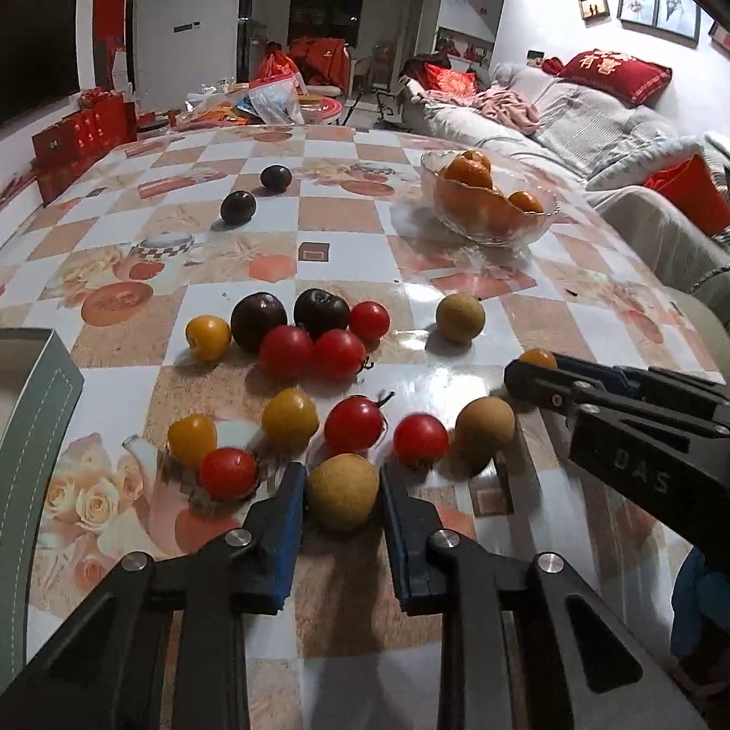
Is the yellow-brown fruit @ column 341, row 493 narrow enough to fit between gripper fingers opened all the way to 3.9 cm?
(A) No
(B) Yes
B

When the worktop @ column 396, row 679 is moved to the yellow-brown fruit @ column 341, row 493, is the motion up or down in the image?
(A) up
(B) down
A

